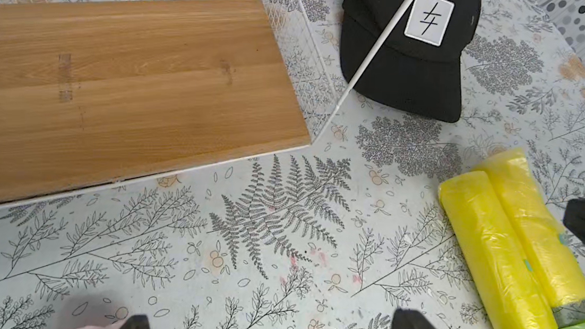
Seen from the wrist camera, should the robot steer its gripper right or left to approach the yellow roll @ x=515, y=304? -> right
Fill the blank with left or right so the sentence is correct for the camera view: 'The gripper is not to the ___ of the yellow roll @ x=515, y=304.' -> right
